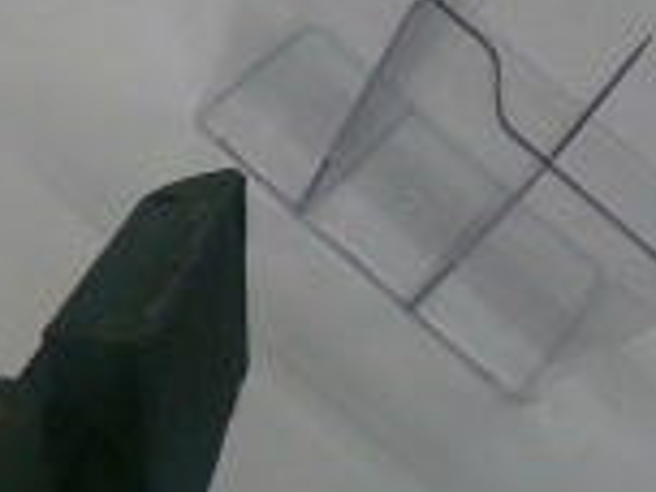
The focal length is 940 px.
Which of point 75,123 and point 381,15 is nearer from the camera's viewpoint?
point 381,15

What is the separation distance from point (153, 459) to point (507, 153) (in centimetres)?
14.3

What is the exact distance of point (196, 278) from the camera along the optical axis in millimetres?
83

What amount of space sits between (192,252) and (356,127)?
0.145 metres

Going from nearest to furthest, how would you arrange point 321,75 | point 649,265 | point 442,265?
point 649,265 → point 321,75 → point 442,265

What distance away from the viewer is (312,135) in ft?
0.796

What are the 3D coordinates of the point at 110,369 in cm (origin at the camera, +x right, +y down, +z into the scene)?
(-1.6, 0.9, 7.1)

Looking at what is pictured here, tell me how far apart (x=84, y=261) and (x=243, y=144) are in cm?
5.4

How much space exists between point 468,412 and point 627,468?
5.0cm

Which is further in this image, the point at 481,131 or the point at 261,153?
the point at 261,153

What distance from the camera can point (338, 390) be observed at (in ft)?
0.821

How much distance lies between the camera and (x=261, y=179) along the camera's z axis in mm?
270

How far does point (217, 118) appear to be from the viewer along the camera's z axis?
0.265m

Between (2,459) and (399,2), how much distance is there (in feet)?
0.499

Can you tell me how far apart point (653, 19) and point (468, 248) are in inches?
3.07

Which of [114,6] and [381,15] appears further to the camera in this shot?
[114,6]

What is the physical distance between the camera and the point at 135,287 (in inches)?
3.07

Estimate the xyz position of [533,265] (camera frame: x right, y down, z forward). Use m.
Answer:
(0.049, 0.004, 0.221)

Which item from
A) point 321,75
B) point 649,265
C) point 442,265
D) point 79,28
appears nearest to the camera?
point 649,265

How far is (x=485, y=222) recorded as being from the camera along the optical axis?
0.222m

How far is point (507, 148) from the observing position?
0.201 metres

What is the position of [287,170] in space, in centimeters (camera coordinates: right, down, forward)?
(-1.1, -2.1, 25.9)

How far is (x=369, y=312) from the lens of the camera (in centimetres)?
26.2
